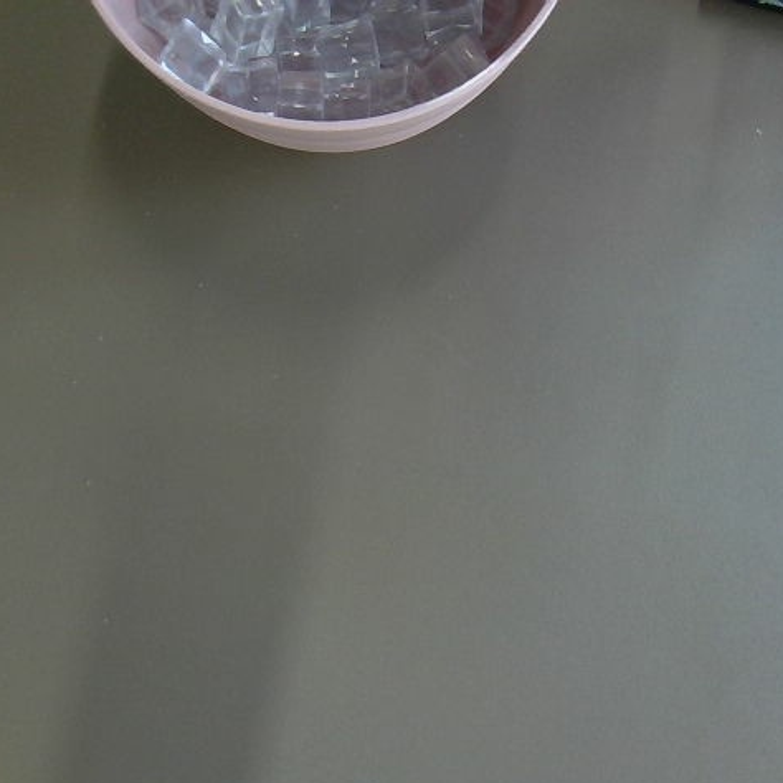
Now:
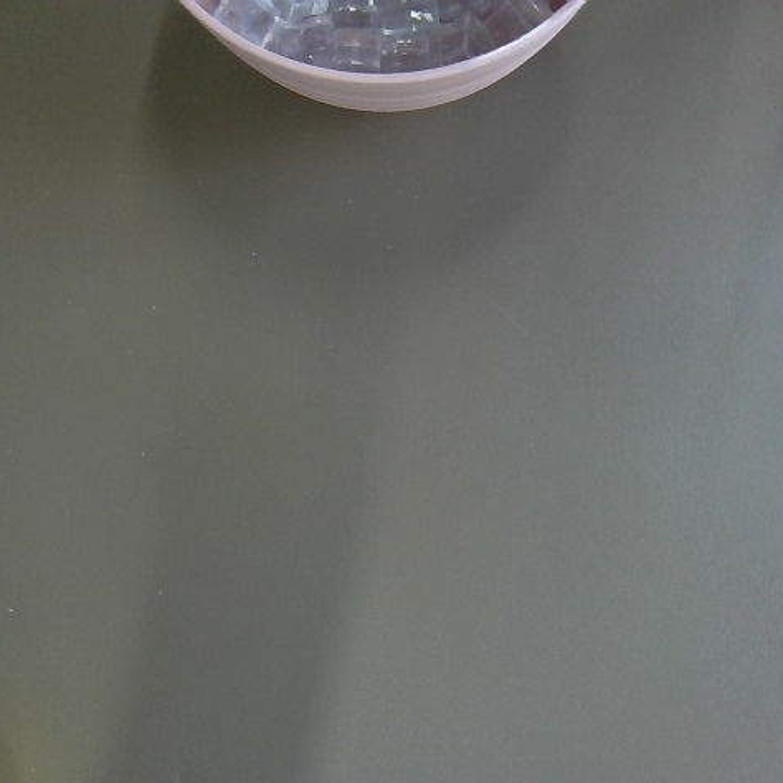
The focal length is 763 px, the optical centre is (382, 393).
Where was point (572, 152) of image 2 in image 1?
[510, 191]
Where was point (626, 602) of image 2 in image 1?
[562, 622]
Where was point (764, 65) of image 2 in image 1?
[690, 110]
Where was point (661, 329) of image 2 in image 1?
[594, 361]
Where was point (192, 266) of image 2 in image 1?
[140, 297]
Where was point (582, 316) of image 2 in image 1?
[519, 348]
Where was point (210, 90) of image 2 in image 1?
[158, 124]
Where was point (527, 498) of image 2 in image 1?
[468, 523]
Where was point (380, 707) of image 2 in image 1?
[325, 730]
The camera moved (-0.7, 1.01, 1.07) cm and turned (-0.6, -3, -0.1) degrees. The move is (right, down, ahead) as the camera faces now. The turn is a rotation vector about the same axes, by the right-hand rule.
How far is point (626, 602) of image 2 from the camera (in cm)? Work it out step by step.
In image 1: (562, 622)
Lens distortion: small
With the camera's turn undone = (562, 622) rotated by (0.6, 3, 0.1) degrees = (604, 617)
Disparity in x = 604 - 626 = -22 px
Pixels from centre = 604 - 382 = 222 px
Depth = (focal length * move right - pixels from centre * move ahead) / disparity = (763 * (-0.7) - 222 * 1.07) / (-22) = (-534.1 - 237.54) / (-22) = -771.64 / (-22) = 35.1 cm
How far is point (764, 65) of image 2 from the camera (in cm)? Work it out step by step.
In image 1: (690, 110)
Lens distortion: small
With the camera's turn undone = (690, 110) rotated by (0.6, 3, 0.1) degrees = (739, 95)
Disparity in y = 95 - 65 = 30 px
Pixels from centre = 95 - 393 = -298 px
Depth = (focal length * move down - pixels from centre * move ahead) / disparity = (763 * 1.01 - (-298) * 1.07) / 30 = (770.63 - (-318.86)) / 30 = 1089.49 / 30 = 36.3 cm
